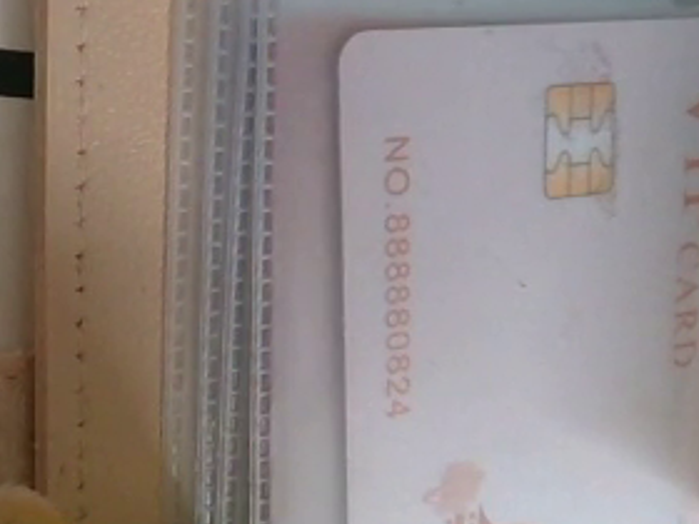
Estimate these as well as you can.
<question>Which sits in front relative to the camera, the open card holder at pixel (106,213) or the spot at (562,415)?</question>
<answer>open card holder at pixel (106,213)</answer>
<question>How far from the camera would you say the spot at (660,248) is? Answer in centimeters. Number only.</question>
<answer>11.5</answer>
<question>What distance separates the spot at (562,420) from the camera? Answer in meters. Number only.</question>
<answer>0.110</answer>
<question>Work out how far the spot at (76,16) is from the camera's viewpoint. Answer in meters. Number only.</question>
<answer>0.083</answer>
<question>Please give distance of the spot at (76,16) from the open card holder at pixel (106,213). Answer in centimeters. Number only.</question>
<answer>1.7</answer>
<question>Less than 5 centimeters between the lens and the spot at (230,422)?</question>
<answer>no</answer>
